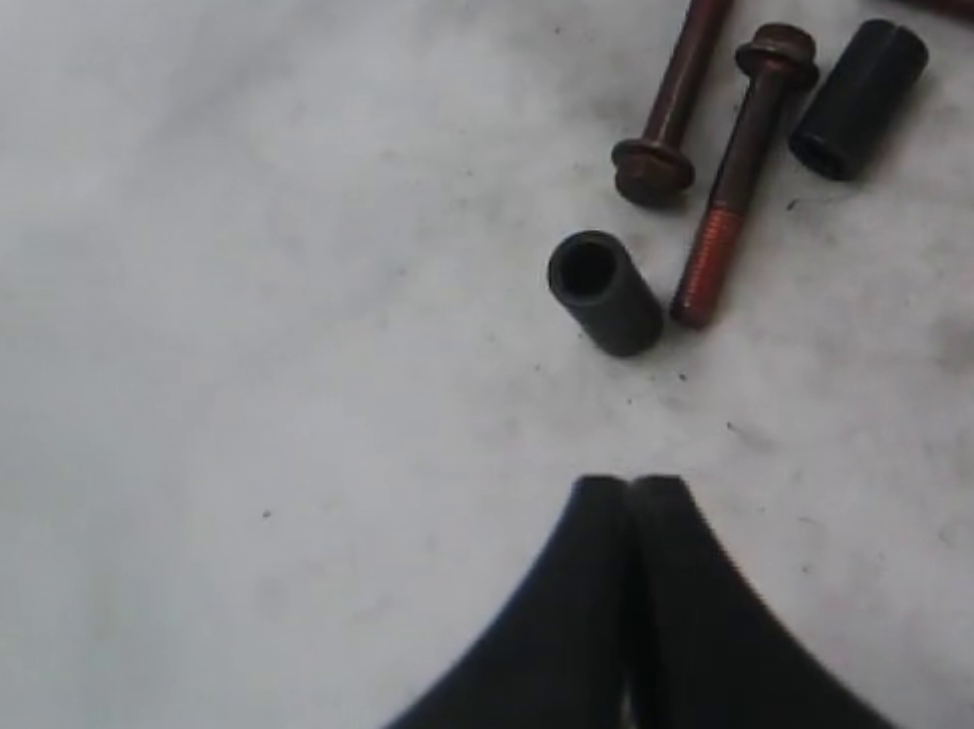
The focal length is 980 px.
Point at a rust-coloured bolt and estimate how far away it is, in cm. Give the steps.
Location: (780, 69)
Opposite edges: (671, 306), (795, 26)
Apparent span = √((795 − 671)² + (306 − 26)²) = 306 px
Physical span ≈ 7.3 cm
Depth = focal length × physical span ÷ apparent span = 980 × 7.3 ÷ 306 = 23.4 cm
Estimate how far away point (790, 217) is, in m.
0.229
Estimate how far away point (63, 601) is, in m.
0.248
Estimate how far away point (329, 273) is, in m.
0.261
